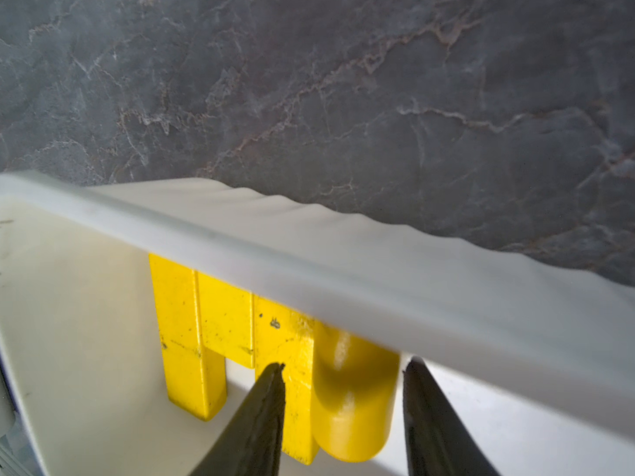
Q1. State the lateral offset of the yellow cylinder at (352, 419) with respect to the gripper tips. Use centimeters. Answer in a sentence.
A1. Relative to the jaws, the side-to-side position of the yellow cylinder is 0.3 centimeters right.

